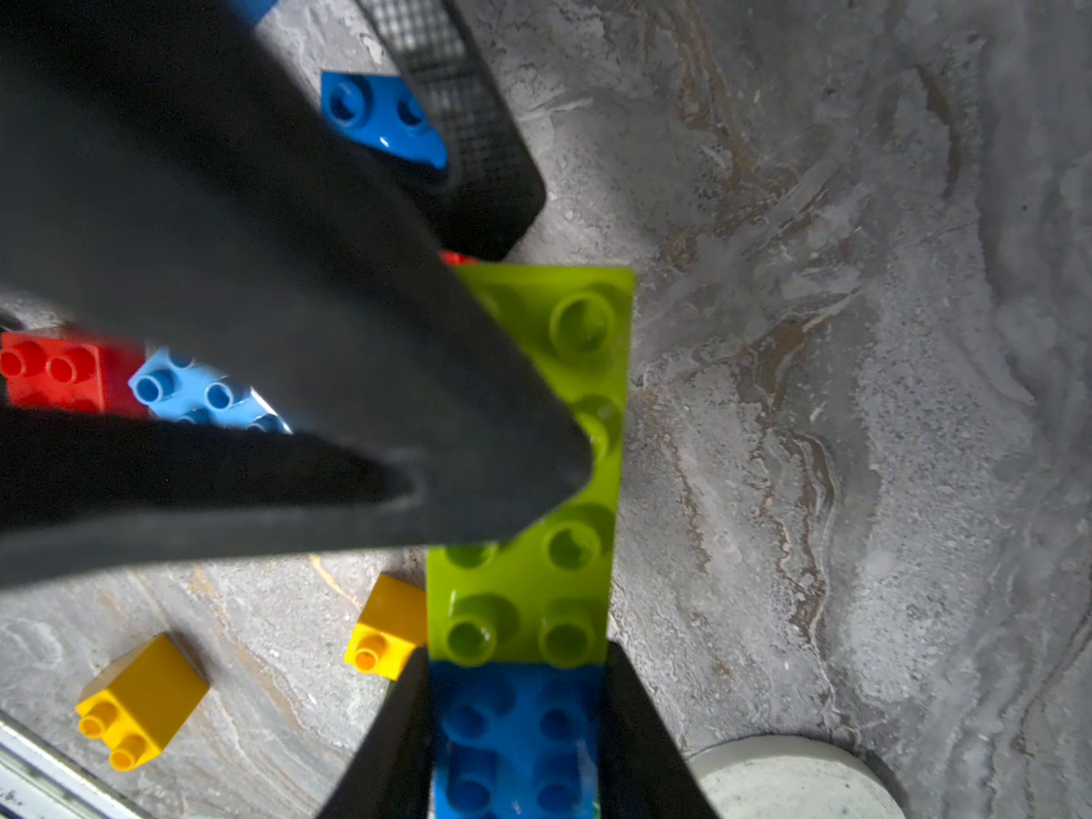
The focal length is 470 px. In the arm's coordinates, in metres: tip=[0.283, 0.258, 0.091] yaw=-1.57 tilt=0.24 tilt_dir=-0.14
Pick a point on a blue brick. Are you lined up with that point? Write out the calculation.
Blue brick: pixel (514, 751)
Going straight down, the gripper lands at: (519, 675)
Error right in the image ≈ -0.001 m
Error up in the image ≈ -0.005 m
Image right, in the arm's axes = (cos(yaw), sin(yaw)) = (cos(-1.57), sin(-1.57)) = (0.001, -1.000)
Image up, in the arm's axes = (-sin(yaw), cos(yaw)) = (1.000, 0.001)
Move = error right × image right + error up × image up = -0.001 × (0.001, -1.000) + (-0.005) × (1.000, 0.001) = (-0.005, 0.001) m
New position = tip + move = (0.283, 0.258) + (-0.005, 0.001) = (0.278, 0.259) m
Length of the move = √((-0.005)² + 0.001²) = 0.005 m
Lined up (within 0.02 m)? 0.005 < 0.02, so yes
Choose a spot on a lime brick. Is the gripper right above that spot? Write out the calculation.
Lime brick: pixel (581, 325)
Going straight down, the gripper lands at: (519, 675)
Error right in the image ≈ 0.008 m
Error up in the image ≈ 0.066 m
Image right, in the arm's axes = (cos(yaw), sin(yaw)) = (cos(-1.57), sin(-1.57)) = (0.001, -1.000)
Image up, in the arm's axes = (-sin(yaw), cos(yaw)) = (1.000, 0.001)
Move = error right × image right + error up × image up = 0.008 × (0.001, -1.000) + 0.066 × (1.000, 0.001) = (0.066, -0.008) m
New position = tip + move = (0.283, 0.258) + (0.066, -0.008) = (0.349, 0.250) m
Length of the move = √(0.066² + (-0.008)²) = 0.066 m
Lined up (within 0.02 m)? 0.066 ≥ 0.02, so no
